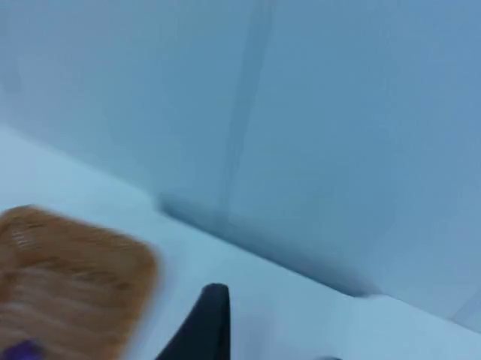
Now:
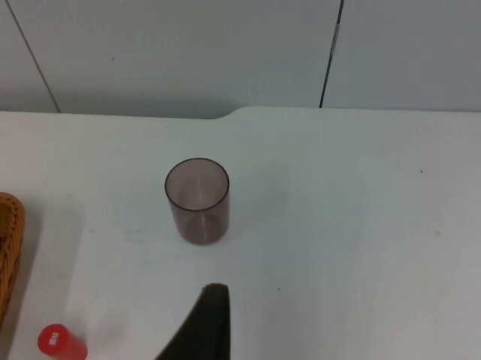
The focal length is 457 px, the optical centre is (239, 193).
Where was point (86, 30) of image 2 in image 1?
[272, 194]
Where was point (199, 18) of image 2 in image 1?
[376, 222]
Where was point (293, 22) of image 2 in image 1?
[463, 256]
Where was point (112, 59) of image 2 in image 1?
[281, 218]
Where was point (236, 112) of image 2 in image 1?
[370, 292]
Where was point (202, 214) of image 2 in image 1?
out of view
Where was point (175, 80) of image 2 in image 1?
[327, 250]
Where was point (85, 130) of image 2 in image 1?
[232, 263]
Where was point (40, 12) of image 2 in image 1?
[243, 171]
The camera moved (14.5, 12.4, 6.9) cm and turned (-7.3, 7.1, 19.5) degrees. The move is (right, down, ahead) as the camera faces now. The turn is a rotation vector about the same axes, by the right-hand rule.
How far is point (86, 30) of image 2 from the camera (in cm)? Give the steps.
In image 1: (272, 194)
Lens distortion: small
Corrected for the turn = (272, 194) rotated by (7.3, -7.1, -19.5) degrees = (205, 135)
Disparity in x = 205 - 86 = 119 px
Pixels from centre = 205 - 239 = -34 px
Depth = (focal length * move right - pixels from centre * move ahead) / disparity = (457 * 14.5 - (-34) * 6.9) / 119 = (6626.5 - (-234.6)) / 119 = 6861.1 / 119 = 57.7 cm
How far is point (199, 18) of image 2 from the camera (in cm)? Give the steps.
In image 1: (376, 222)
Lens distortion: small
Corrected for the turn = (376, 222) rotated by (7.3, -7.1, -19.5) degrees = (310, 128)
Disparity in x = 310 - 199 = 111 px
Pixels from centre = 310 - 239 = 71 px
Depth = (focal length * move right - pixels from centre * move ahead) / disparity = (457 * 14.5 - 71 * 6.9) / 111 = (6626.5 - 489.9) / 111 = 6136.6 / 111 = 55.3 cm
